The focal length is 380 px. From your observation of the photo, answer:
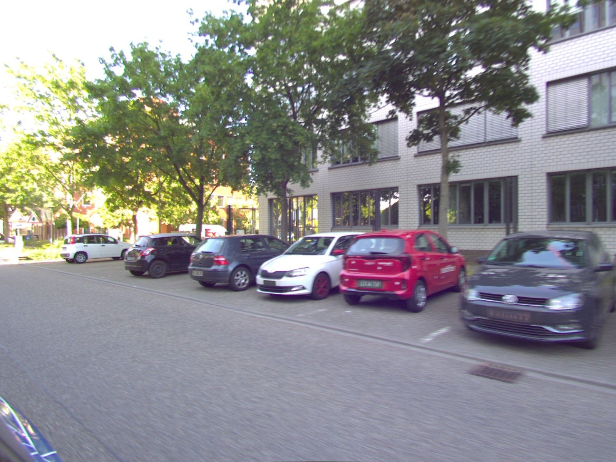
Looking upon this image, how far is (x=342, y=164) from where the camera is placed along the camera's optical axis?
24.2 m

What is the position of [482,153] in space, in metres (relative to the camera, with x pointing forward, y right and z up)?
(16.42, 7.62, 3.27)

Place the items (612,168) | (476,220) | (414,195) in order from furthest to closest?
(476,220)
(414,195)
(612,168)

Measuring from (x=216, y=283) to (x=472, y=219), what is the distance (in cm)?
1224

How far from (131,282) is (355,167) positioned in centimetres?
1280

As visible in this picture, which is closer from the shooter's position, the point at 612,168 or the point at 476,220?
the point at 612,168

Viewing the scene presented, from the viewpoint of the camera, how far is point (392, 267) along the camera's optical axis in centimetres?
678

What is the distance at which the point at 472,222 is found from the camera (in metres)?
20.1

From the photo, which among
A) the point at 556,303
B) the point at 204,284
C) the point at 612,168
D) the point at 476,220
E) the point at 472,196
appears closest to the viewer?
the point at 556,303

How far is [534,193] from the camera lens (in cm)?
1506

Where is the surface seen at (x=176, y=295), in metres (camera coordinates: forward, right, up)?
(10.13, -3.40, -1.64)

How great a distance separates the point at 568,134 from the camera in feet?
46.7

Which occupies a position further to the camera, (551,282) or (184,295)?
(184,295)

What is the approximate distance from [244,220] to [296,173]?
48.3 m

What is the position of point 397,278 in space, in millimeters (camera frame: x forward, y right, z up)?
(6751, 1594, -813)

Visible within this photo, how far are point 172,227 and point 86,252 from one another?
30438mm

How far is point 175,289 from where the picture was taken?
11.2 metres

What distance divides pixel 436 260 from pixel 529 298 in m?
2.87

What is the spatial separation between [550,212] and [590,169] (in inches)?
78.4

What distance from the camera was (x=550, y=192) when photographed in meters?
14.9

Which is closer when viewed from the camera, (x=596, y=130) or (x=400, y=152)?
(x=596, y=130)

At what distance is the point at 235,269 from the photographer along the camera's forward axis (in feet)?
32.6

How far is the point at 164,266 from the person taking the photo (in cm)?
1339
